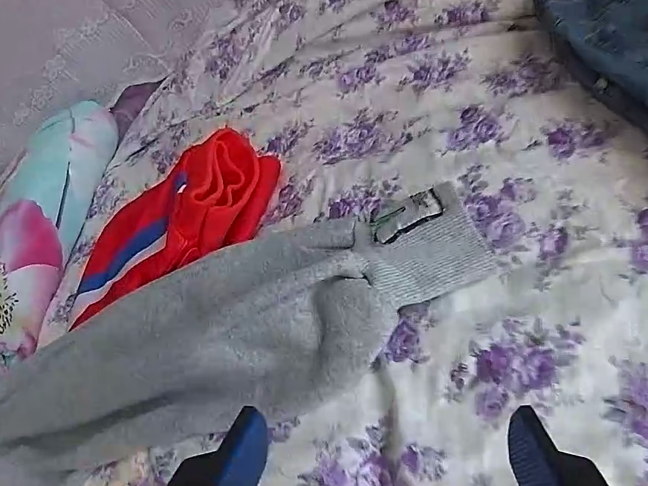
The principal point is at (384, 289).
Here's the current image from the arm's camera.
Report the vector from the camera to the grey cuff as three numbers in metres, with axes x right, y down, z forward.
[0.025, -0.021, 0.235]
